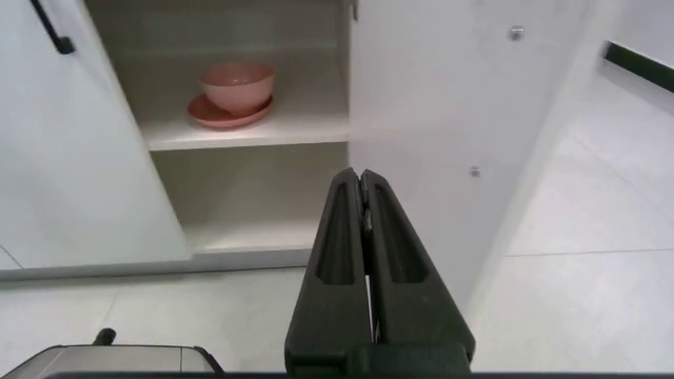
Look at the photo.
one word, left or right: which side of the small red dish near x=212, y=116 is the black drawer handle on in the picture?
Answer:
left
The pink bowl near x=249, y=88 doesn't move. Which way, right or left, does the black drawer handle need to travel in the image to reach it?
Answer:
right
Does the pink bowl near x=249, y=88 exceed the width that fits between gripper fingers opened to 50 millimetres?
Answer:
Yes
When the small red dish near x=212, y=116 is moved to the black drawer handle, is the motion up or down in the image?
Answer:
up
